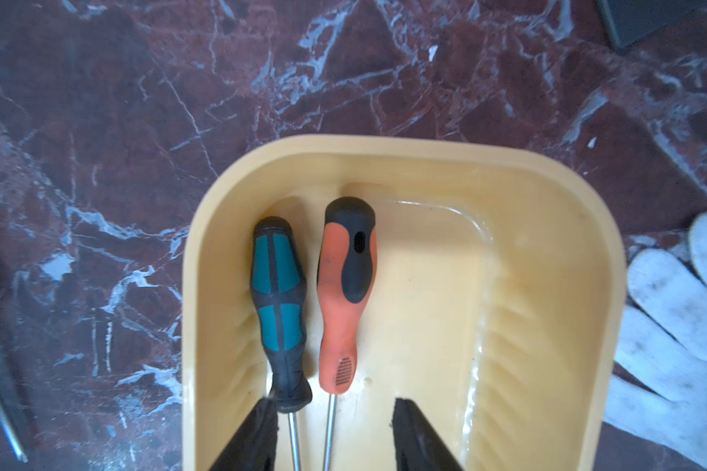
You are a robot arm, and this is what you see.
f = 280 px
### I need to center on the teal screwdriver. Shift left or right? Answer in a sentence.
For the teal screwdriver, it's left.

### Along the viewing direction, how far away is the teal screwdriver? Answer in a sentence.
The teal screwdriver sits about 0.144 meters away.

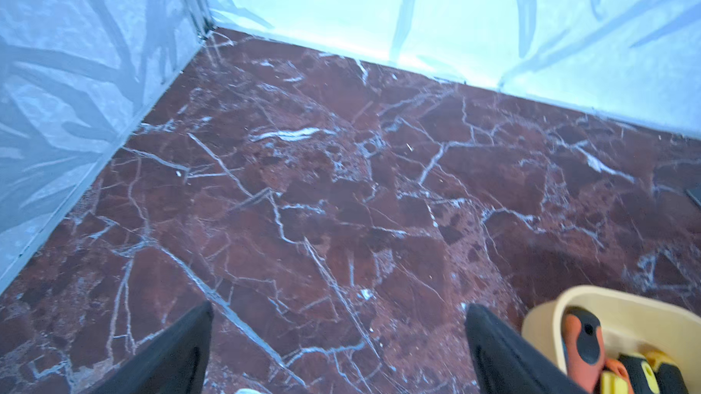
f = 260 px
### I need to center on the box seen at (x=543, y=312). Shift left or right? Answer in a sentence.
For the box seen at (x=543, y=312), it's right.

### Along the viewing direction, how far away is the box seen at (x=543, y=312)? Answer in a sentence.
The box seen at (x=543, y=312) sits about 0.247 meters away.

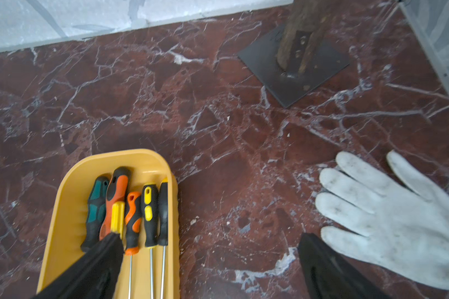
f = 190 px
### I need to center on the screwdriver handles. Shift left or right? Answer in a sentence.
For the screwdriver handles, it's left.

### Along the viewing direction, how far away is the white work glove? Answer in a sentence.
The white work glove sits about 0.238 meters away.

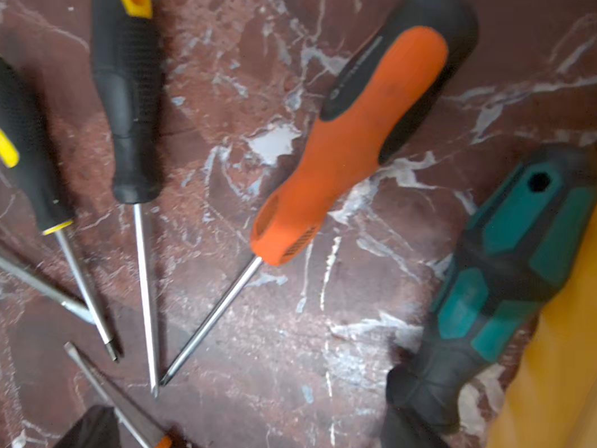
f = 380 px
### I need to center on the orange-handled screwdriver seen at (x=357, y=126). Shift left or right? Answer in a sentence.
For the orange-handled screwdriver seen at (x=357, y=126), it's right.

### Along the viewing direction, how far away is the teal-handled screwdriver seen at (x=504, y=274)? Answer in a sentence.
The teal-handled screwdriver seen at (x=504, y=274) sits about 0.113 meters away.

